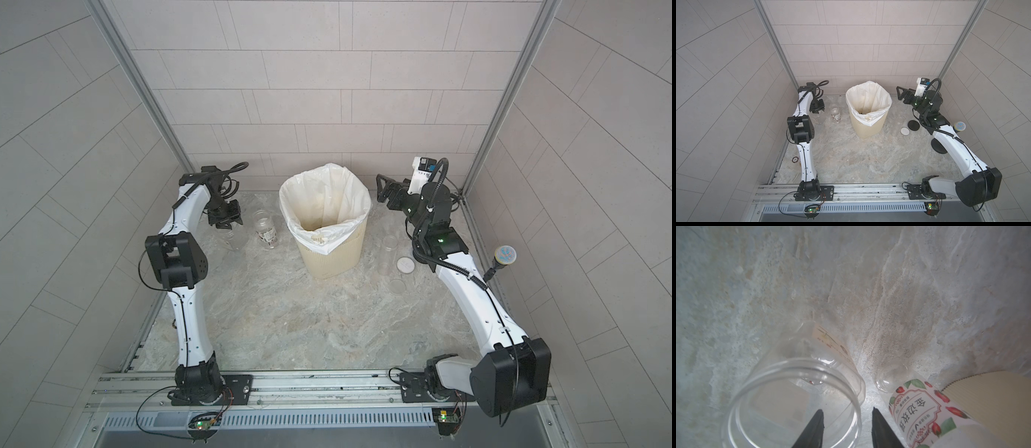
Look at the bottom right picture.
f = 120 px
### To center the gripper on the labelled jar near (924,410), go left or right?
Right, that's it.

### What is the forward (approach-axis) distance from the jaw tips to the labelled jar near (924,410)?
1.7 cm in the pointing direction.

